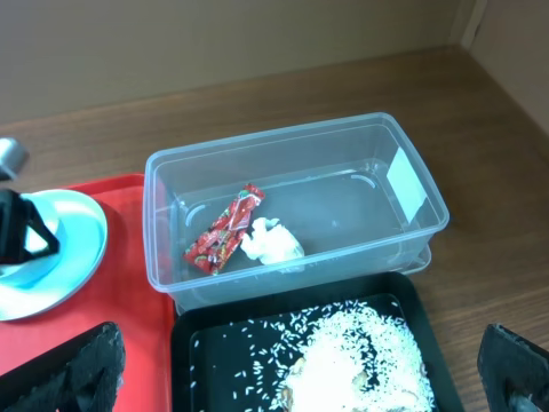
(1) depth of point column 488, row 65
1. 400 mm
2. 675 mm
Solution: 2
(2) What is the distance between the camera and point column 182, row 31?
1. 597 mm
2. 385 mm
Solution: 1
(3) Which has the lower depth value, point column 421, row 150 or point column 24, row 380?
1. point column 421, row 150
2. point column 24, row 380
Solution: 2
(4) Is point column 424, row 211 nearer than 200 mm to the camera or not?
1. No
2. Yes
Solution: 1
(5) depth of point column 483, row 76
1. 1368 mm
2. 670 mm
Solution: 2
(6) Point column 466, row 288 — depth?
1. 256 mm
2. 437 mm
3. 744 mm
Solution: 2
